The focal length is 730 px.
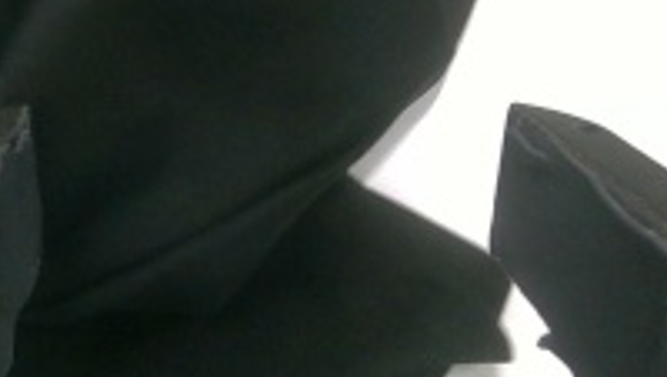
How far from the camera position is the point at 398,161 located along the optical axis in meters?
0.20

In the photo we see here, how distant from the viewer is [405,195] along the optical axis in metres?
0.19

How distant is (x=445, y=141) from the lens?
0.672ft

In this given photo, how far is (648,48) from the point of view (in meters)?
0.25

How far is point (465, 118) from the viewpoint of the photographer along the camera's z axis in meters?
0.21

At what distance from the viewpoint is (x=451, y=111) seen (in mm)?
211

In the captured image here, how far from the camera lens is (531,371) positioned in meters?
0.18

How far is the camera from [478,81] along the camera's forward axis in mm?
219

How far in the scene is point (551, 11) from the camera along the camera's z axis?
24.3 centimetres
